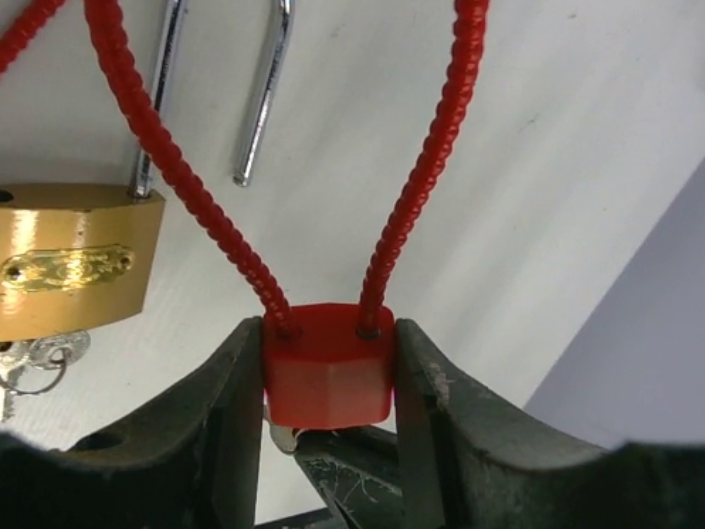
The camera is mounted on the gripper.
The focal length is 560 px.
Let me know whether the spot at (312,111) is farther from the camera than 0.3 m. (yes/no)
No
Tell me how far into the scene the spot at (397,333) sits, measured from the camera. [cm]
About 13.2 cm
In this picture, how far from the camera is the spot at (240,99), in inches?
About 7.3 in
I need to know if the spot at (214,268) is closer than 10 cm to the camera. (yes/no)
No
